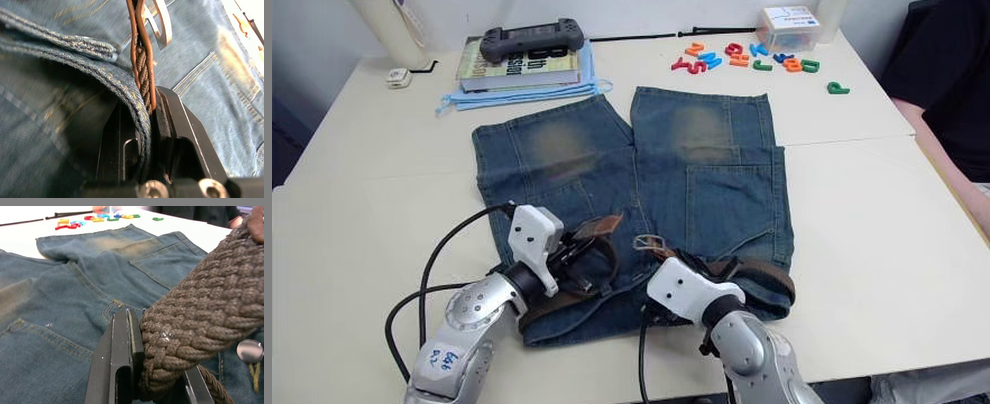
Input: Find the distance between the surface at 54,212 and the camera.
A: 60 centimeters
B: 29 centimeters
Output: A
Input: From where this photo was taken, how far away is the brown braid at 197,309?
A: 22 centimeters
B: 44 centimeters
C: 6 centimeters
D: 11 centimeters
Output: C
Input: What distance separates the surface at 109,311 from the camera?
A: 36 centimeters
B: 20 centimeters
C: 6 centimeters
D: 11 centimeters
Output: B
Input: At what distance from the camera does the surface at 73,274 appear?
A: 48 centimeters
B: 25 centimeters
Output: B
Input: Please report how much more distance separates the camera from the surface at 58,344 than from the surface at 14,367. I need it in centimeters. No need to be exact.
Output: 2 centimeters
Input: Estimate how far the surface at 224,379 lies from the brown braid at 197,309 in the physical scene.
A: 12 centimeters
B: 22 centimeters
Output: A
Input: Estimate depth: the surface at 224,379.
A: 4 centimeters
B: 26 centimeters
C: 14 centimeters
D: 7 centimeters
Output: C
